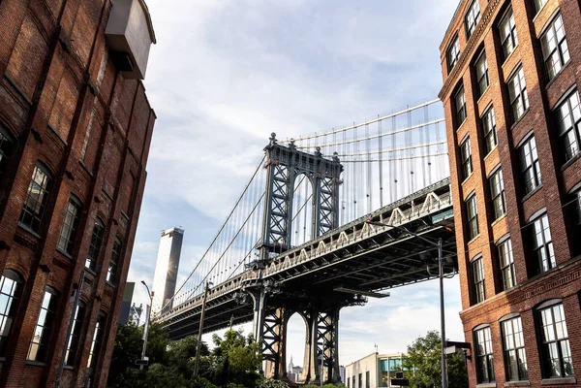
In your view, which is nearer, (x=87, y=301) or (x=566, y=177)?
(x=566, y=177)

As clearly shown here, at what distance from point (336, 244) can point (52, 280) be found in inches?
1326

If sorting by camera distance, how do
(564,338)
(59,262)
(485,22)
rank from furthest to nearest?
(485,22)
(59,262)
(564,338)

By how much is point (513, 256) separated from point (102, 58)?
1913 centimetres

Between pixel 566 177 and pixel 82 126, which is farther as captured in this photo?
pixel 82 126

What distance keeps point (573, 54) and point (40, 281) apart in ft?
63.4

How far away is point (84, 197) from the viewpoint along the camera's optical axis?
71.0 ft

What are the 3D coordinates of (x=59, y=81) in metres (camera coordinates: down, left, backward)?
(-4.07, 8.41, -18.56)

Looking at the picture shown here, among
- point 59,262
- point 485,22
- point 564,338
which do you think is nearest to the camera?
point 564,338

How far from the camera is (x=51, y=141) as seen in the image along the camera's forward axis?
724 inches

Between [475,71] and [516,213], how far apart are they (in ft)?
31.2

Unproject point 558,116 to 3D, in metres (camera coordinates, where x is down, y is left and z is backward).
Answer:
(-2.65, -9.22, -17.55)

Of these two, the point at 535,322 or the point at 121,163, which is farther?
the point at 121,163

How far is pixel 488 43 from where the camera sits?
23.6 m

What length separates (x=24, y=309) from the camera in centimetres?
1680

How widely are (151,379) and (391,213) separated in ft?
74.8

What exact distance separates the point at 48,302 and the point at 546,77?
66.1 ft

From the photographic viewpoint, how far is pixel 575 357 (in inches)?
593

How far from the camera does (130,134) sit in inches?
1063

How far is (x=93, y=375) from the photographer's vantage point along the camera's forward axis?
24.0 m

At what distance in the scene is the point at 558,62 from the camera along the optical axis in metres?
17.8

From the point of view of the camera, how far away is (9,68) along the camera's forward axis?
15.8 m

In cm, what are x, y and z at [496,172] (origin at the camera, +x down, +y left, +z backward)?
(-95, -899, -2227)
